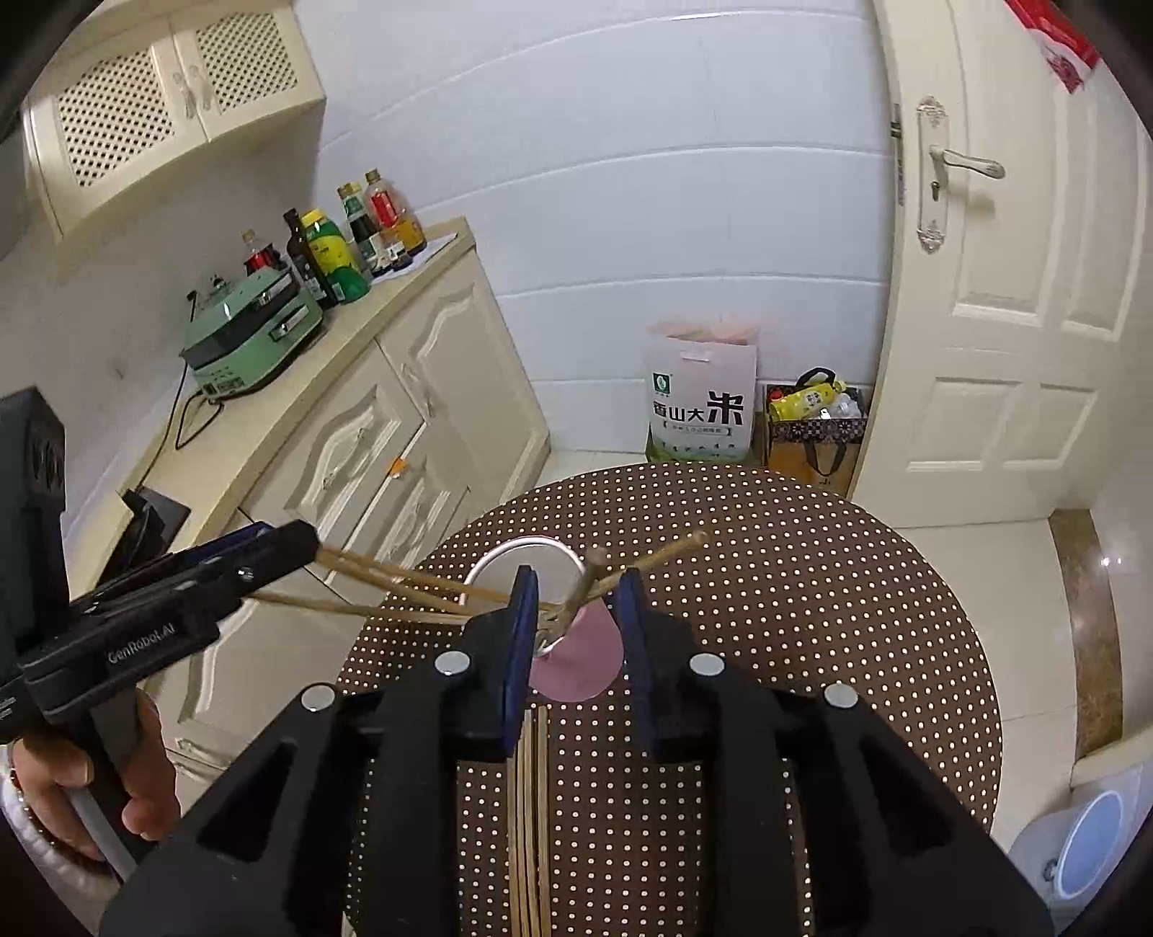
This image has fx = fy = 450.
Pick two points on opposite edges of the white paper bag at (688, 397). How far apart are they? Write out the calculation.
Physical span: about 22.9 cm
Endpoints: (651, 396), (754, 401)
Apparent span = sqrt((754 - 651)^2 + (401 - 396)^2) = 103 px
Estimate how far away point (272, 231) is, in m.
0.90
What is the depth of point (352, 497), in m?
0.71
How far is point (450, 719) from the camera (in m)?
0.07
